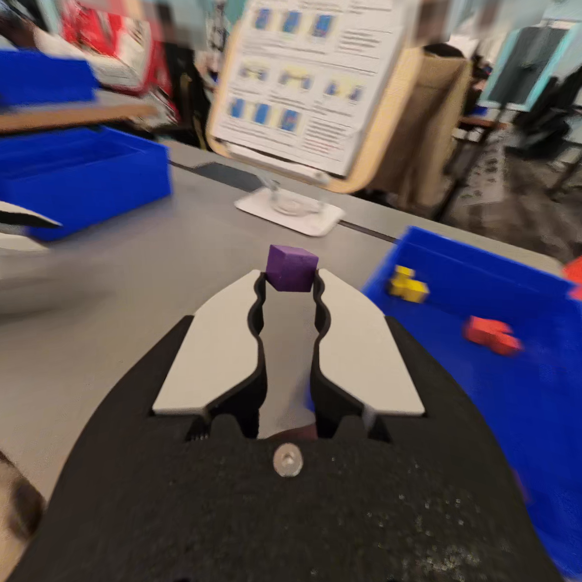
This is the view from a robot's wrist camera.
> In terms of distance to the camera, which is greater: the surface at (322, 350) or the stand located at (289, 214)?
stand located at (289, 214)
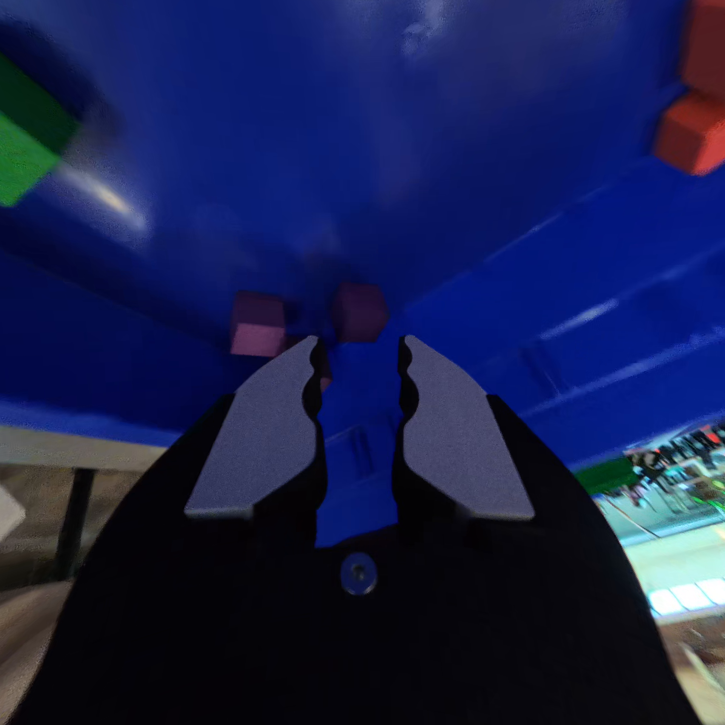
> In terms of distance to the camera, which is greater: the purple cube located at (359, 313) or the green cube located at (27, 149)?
purple cube
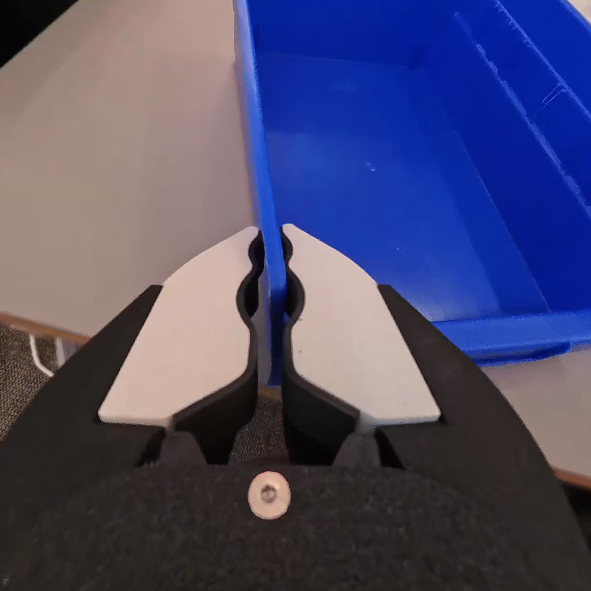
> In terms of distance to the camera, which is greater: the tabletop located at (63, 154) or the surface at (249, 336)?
tabletop located at (63, 154)
